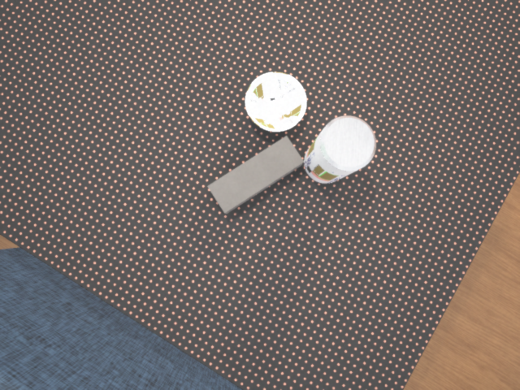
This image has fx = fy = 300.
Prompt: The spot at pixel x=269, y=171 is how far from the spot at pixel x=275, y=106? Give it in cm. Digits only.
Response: 11.4

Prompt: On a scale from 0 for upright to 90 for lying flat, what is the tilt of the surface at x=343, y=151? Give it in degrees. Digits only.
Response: 90

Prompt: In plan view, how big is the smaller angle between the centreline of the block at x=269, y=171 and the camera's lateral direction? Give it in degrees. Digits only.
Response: 33

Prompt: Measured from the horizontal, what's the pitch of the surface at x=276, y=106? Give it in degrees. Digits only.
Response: 0

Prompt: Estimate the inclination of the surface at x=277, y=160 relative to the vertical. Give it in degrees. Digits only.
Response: 90

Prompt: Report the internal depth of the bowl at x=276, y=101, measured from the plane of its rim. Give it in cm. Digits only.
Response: 3.4

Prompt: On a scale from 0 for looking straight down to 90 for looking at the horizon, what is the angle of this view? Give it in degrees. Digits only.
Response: 5

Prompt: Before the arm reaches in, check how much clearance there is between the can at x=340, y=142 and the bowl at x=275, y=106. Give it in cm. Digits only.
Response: 3.6

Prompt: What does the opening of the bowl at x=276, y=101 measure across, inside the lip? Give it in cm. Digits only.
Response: 8.7

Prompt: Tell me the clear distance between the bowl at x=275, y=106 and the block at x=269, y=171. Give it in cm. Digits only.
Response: 0.8

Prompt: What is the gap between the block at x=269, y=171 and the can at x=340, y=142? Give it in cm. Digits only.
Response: 0.5

